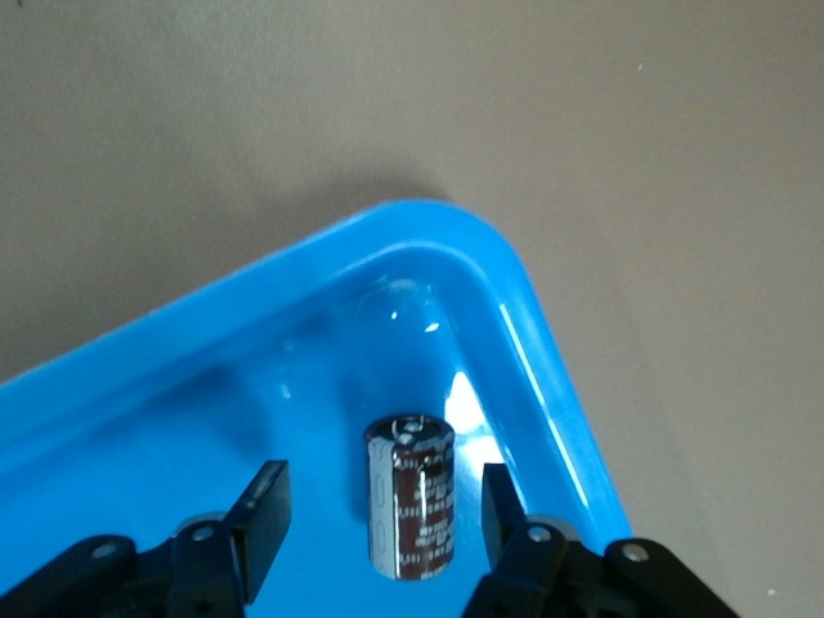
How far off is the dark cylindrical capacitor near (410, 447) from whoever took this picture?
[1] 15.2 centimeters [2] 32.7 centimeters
1
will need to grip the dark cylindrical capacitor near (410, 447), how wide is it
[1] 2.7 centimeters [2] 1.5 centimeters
1
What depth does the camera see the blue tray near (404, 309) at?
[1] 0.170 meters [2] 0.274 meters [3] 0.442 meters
1
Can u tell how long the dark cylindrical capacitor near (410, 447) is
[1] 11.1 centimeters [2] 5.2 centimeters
2
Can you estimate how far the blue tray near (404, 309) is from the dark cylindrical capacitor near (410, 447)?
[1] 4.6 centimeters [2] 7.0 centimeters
1
